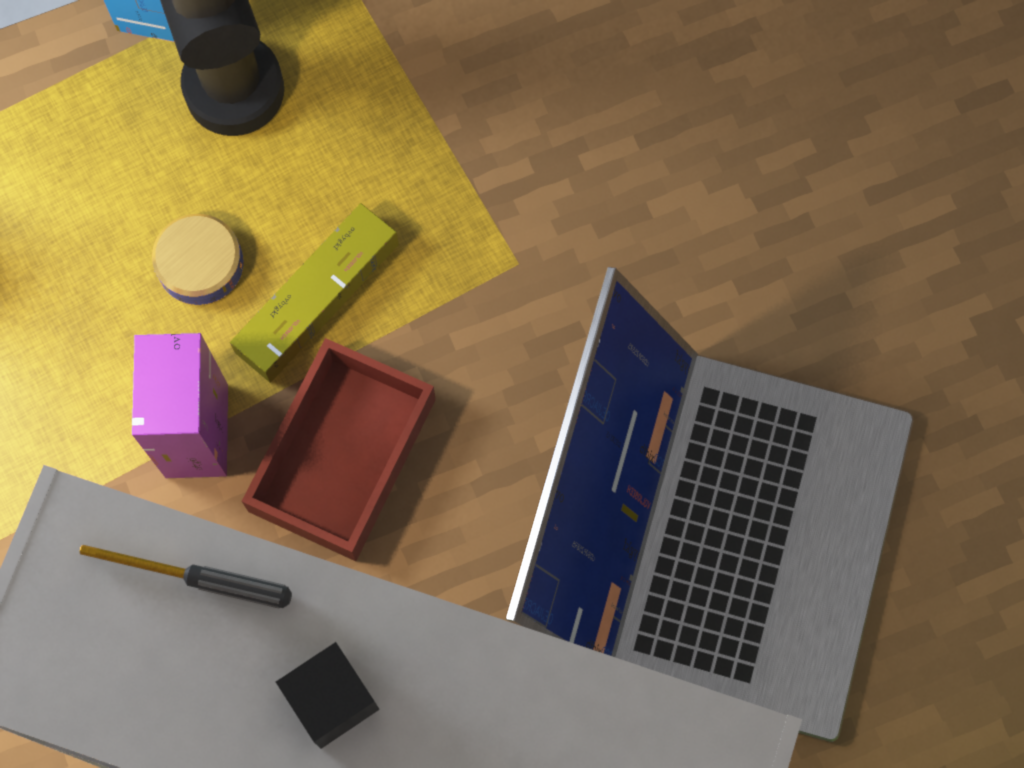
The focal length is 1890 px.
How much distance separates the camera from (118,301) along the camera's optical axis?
1.849 metres

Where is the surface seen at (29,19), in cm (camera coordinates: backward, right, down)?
(-193.5, -49.4, -37.4)

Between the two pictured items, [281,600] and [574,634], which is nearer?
[281,600]

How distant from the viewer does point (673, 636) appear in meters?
1.743

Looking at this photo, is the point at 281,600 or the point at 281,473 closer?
the point at 281,600

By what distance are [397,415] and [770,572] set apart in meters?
0.384

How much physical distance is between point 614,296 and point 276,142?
43.5cm

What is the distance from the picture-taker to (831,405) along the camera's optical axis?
71.07 inches

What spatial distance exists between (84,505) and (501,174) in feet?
2.763

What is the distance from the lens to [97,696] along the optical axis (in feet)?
3.606

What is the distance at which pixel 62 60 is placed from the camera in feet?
6.305

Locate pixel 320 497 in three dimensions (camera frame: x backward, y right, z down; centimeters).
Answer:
(-179.1, -18.2, 10.8)

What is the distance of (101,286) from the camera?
185.4 cm

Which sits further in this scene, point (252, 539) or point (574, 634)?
point (574, 634)

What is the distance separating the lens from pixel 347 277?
1816mm

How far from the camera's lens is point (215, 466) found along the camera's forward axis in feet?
5.773

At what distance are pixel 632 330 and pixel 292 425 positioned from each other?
337 millimetres
